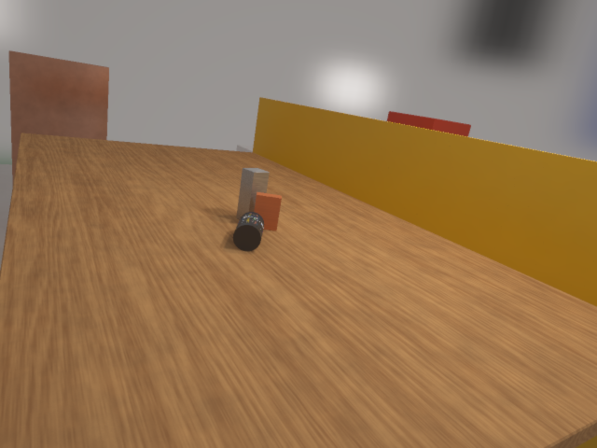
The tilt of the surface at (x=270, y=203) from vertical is 0 degrees.
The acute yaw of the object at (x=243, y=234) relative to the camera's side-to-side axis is 89 degrees.
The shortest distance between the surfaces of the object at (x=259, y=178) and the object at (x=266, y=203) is 0.9 centimetres.
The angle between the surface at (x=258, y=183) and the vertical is 0 degrees.
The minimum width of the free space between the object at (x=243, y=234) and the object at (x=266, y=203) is 1.5 centimetres.
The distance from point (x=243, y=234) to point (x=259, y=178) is 21.6 centimetres.
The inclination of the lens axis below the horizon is 16 degrees.
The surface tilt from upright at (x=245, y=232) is 0 degrees.
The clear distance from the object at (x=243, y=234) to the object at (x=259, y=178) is 4.3 centimetres.
